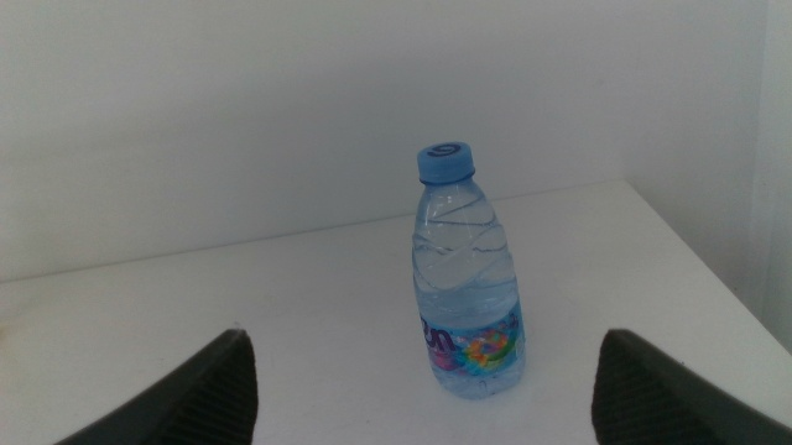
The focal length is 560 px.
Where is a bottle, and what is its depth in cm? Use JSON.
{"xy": [463, 270], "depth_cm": 33.2}
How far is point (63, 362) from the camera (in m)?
0.501
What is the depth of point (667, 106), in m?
0.600
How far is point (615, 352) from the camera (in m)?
0.108
